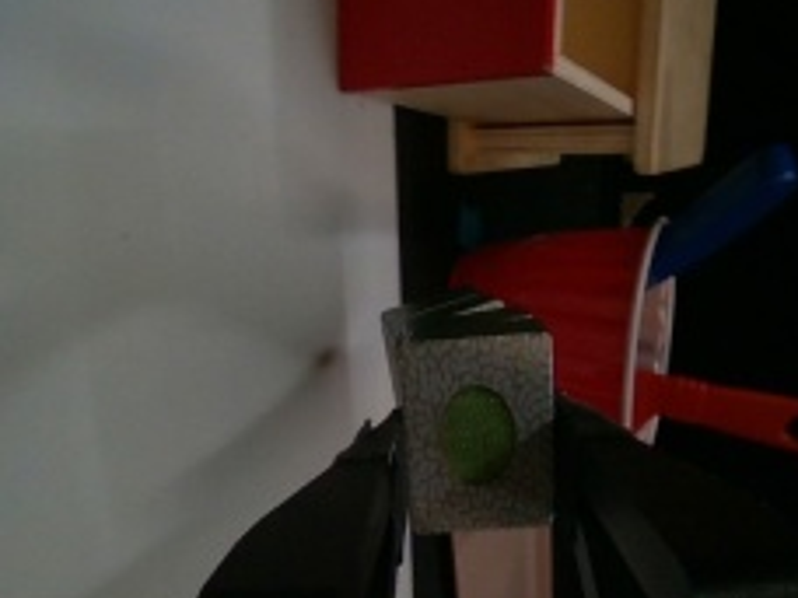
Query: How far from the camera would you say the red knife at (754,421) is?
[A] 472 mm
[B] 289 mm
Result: [B]
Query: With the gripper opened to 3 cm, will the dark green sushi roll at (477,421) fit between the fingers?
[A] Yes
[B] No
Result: [A]
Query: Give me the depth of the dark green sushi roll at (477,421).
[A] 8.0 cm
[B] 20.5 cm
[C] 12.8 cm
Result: [C]
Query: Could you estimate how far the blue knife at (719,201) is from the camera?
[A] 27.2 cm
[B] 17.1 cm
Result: [A]
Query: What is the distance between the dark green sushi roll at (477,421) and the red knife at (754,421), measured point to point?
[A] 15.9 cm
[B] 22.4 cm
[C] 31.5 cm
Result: [B]
